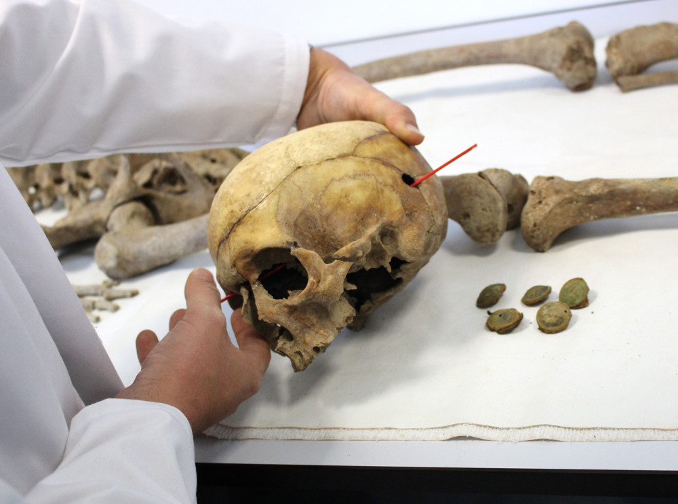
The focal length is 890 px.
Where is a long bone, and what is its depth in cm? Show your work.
Position in the image: (189, 236)
Endpoints: (94, 249), (525, 199)
Size in pixels = sqrt((525 - 94)^2 + (249 - 199)^2) = 434 px
Physical size ≈ 40.0 cm
Depth = focal length * physical size / size in pixels = 890 * 40.0 / 434 = 82.0 cm
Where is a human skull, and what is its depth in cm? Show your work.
Position in the image: (323, 233)
Endpoints: (244, 304), (415, 149)
Size in pixels = sqrt((415 - 244)^2 + (304 - 149)^2) = 231 px
Physical size ≈ 15.2 cm
Depth = focal length * physical size / size in pixels = 890 * 15.2 / 231 = 58.6 cm
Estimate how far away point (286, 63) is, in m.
0.734
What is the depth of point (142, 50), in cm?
67.6
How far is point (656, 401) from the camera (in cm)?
52.8
